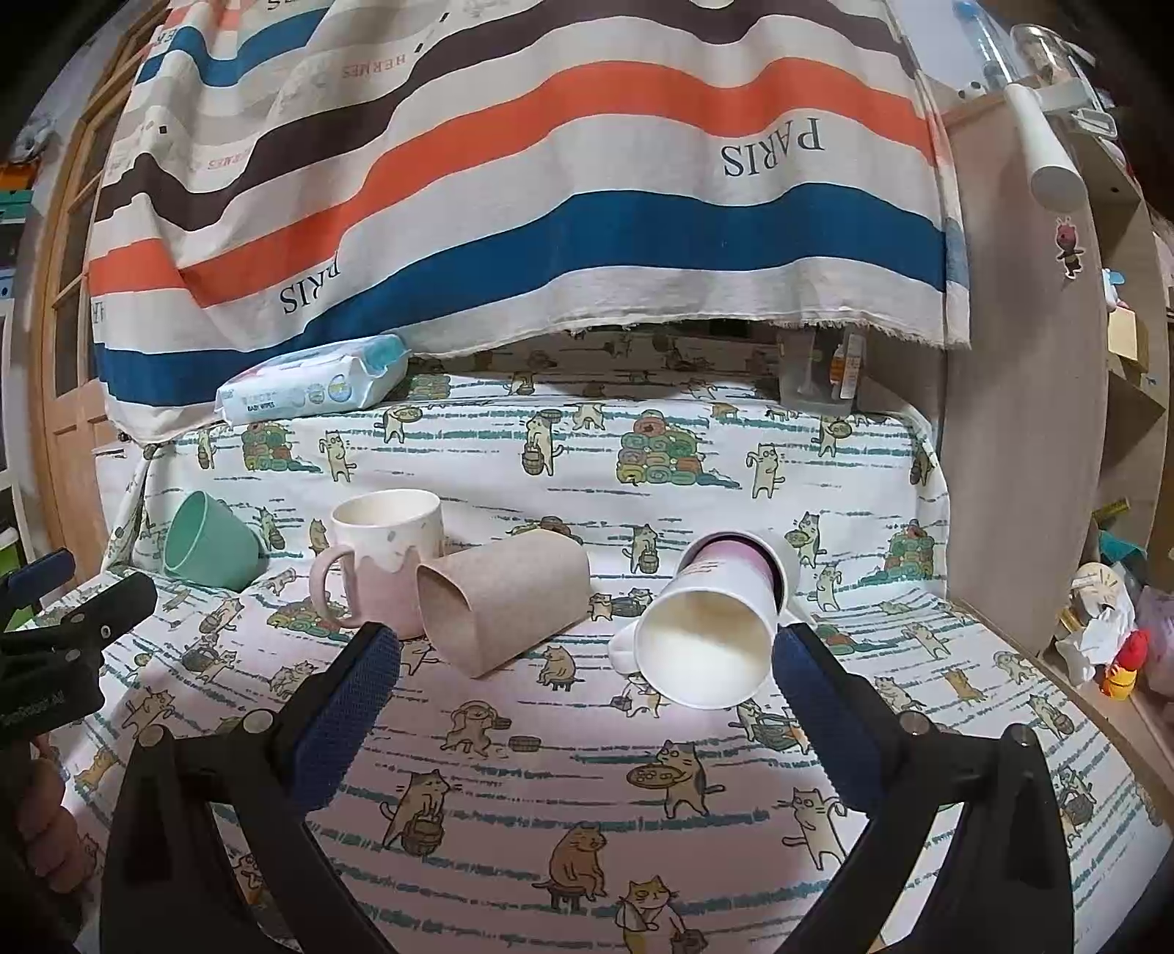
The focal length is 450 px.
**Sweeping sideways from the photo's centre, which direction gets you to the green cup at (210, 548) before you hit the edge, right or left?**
Left

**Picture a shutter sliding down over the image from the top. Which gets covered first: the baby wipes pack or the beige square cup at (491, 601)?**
The baby wipes pack

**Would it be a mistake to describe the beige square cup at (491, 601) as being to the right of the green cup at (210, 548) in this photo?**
No

